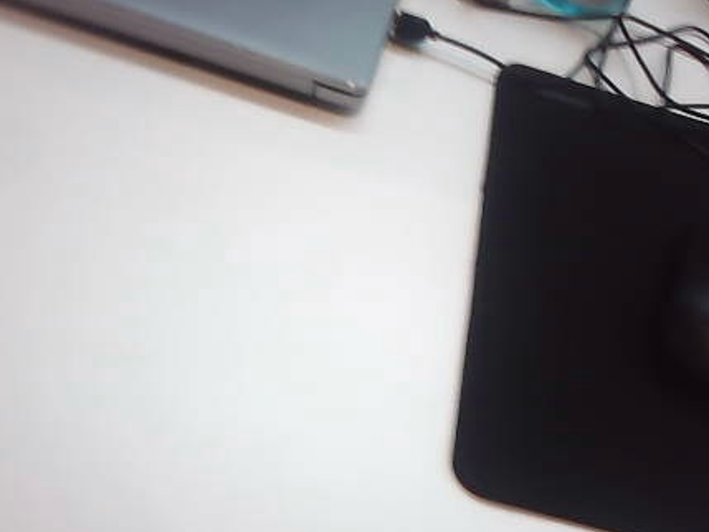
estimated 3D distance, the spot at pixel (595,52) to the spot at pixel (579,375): 26 cm.
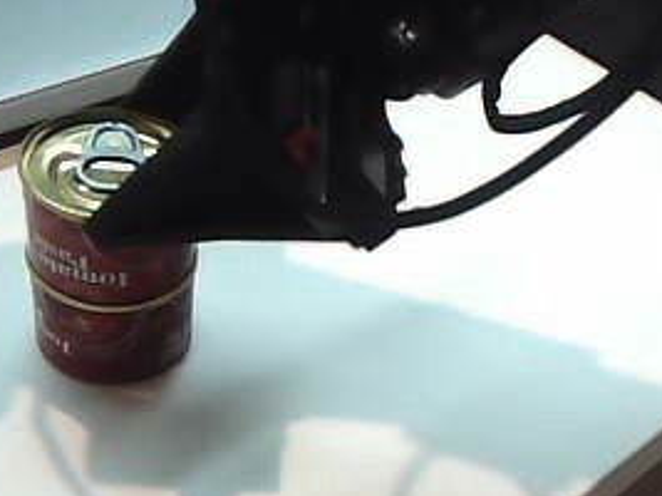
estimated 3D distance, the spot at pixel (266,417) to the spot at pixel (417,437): 5 cm.
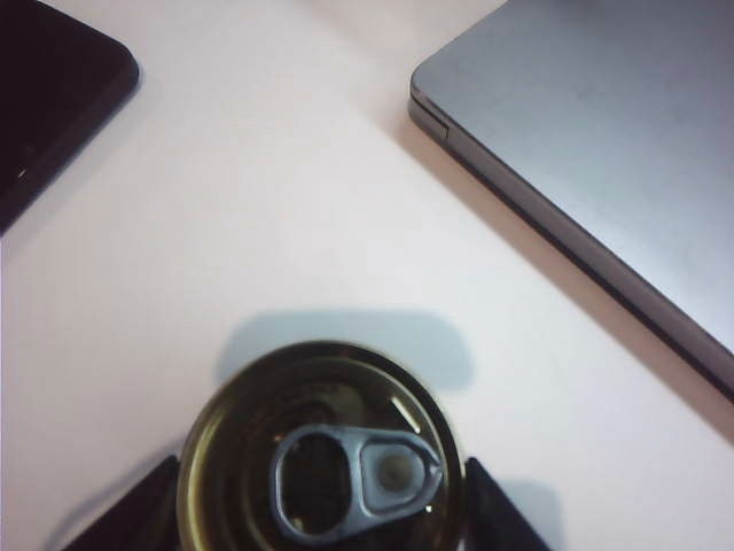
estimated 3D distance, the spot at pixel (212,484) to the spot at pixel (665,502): 14 cm.
